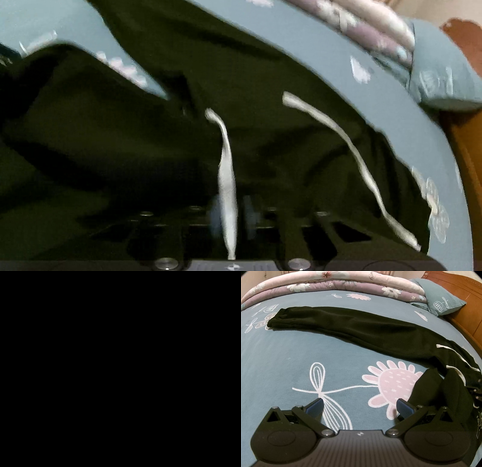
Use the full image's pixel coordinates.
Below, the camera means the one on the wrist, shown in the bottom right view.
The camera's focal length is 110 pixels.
farther from viewpoint the blue flowered bed sheet at column 285, row 361 vs the blue pillow at column 441, row 301	blue pillow
range to the surface at column 370, row 389 (inches)	7.0
larger camera distance the surface at column 453, row 351 or the surface at column 279, row 367	surface at column 453, row 351
distance camera to the surface at column 371, row 356 (inches)	9.0
